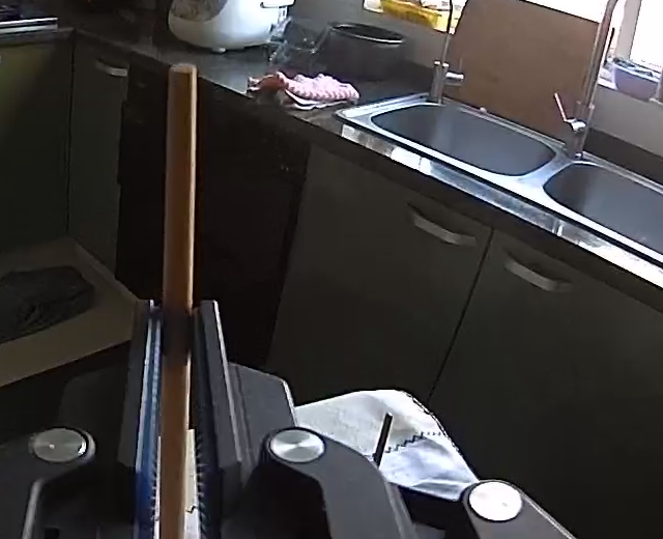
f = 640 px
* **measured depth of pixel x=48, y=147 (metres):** 1.728
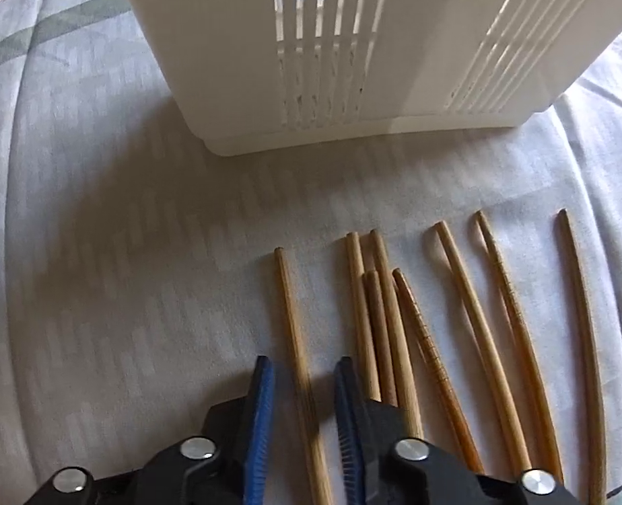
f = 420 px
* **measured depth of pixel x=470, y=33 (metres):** 0.090
